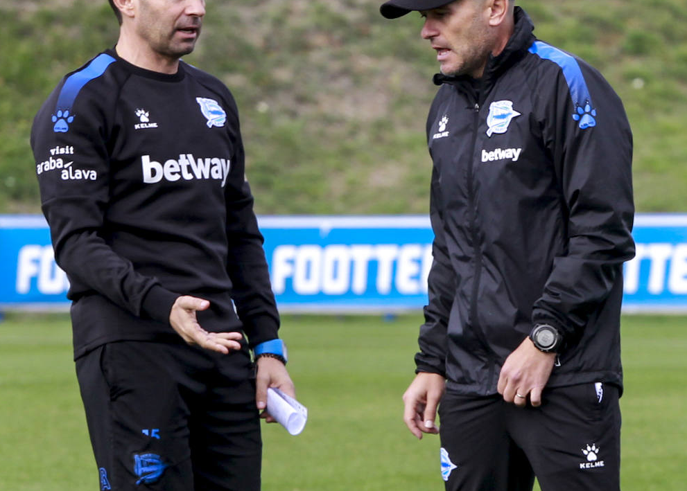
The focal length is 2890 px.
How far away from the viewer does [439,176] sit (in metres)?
8.72

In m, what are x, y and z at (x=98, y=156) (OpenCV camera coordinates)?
(-0.71, -0.26, 8.39)

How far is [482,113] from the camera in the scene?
8410mm

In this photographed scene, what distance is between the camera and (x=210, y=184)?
8.79 m

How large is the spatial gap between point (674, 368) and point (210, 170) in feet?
71.1

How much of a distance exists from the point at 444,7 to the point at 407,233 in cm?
3116

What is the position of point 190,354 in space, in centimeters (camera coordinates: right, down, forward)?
(-46, 33, 859)

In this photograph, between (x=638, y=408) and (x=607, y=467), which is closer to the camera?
(x=607, y=467)

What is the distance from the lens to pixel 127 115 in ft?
28.0

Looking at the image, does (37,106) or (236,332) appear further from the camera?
(37,106)

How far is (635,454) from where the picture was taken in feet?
63.1

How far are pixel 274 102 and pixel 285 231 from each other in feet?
94.7

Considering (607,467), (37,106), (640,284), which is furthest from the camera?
(37,106)

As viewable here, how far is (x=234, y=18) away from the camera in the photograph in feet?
233

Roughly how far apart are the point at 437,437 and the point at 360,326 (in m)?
17.9

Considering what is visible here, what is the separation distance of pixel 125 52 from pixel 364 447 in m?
11.4

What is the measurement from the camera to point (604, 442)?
8085mm

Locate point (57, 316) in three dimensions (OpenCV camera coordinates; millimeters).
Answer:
(-4353, 1086, 43971)

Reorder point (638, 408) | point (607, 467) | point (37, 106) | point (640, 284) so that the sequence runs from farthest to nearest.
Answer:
point (37, 106)
point (640, 284)
point (638, 408)
point (607, 467)

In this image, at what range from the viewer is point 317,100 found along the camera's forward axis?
68.6 meters

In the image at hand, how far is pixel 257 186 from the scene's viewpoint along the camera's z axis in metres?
61.9

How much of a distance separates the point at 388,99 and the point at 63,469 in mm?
51059

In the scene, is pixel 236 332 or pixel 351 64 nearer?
pixel 236 332
